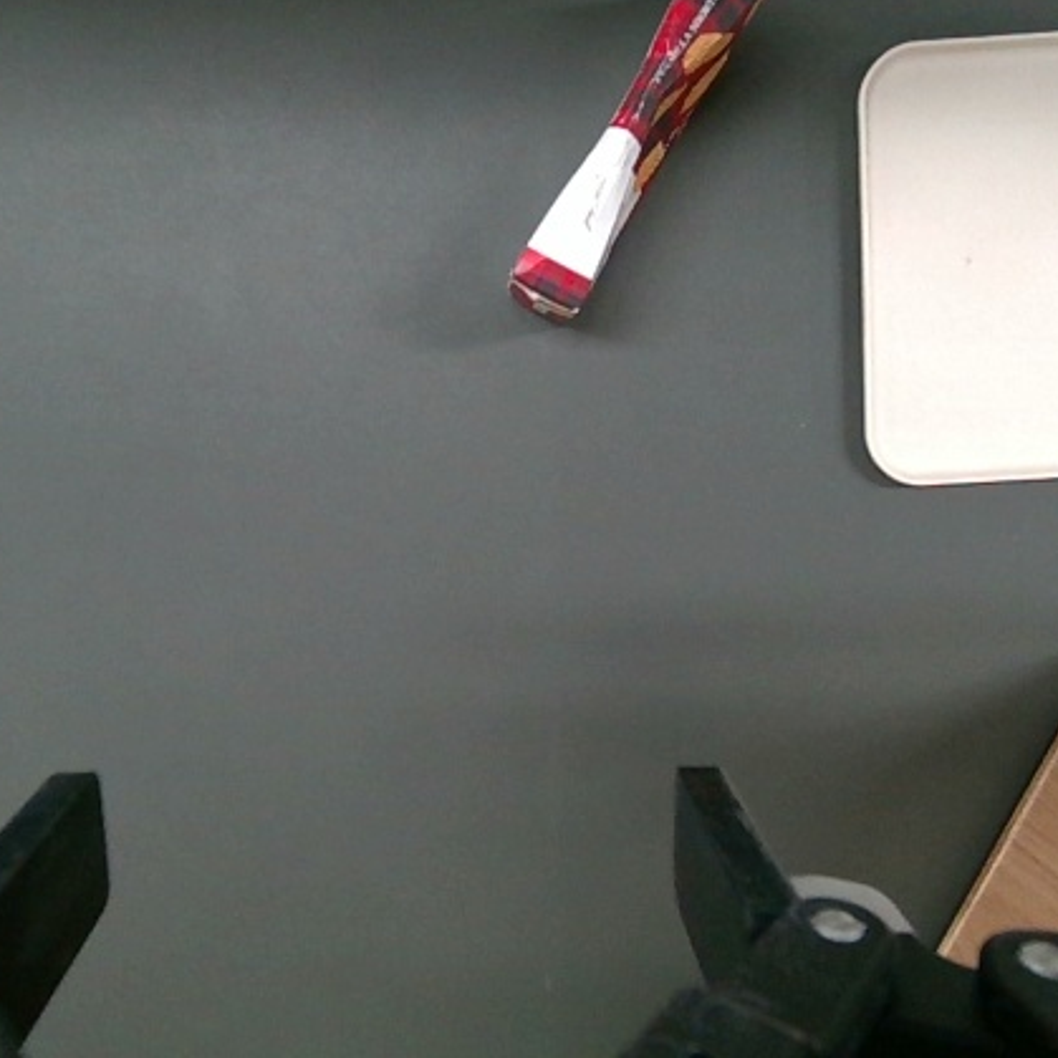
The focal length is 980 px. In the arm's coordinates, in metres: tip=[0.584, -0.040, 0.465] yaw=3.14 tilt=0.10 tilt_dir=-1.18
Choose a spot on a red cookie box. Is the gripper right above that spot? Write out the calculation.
Red cookie box: pixel (645, 119)
Spot straight below the gripper: (460, 493)
Gap right in the picture ≈ 0.099 m
Gap up in the picture ≈ 0.199 m
Picture right, in the arm's axes = (cos(yaw), sin(yaw)) = (cos(3.14), sin(3.14)) = (-1.000, 0.002)
Picture up, in the arm's axes = (-sin(yaw), cos(yaw)) = (-0.002, -1.000)
Move = gap right * picture right + gap up * picture up = 0.099 * (-1.000, 0.002) + 0.199 * (-0.002, -1.000) = (-0.099, -0.199) m
Goal = tip + move = (0.584, -0.040) + (-0.099, -0.199) = (0.485, -0.239) m
Distance to move = sqrt((-0.099)^2 + (-0.199)^2) = 0.222 m
Lined up (within 0.02 m)? 0.222 >= 0.02, so no
